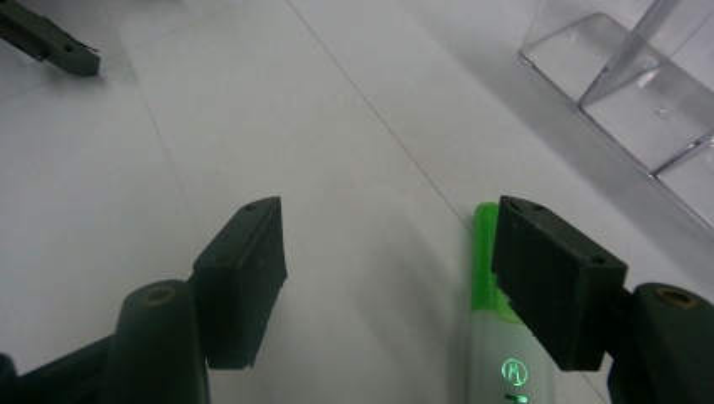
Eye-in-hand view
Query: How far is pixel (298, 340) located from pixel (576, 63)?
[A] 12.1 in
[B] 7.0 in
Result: B
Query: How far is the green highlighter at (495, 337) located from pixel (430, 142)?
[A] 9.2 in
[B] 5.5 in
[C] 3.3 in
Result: C
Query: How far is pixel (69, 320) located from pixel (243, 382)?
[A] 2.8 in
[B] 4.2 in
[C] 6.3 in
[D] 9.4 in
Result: A
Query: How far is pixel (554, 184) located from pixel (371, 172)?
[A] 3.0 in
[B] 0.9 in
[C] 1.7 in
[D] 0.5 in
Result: A
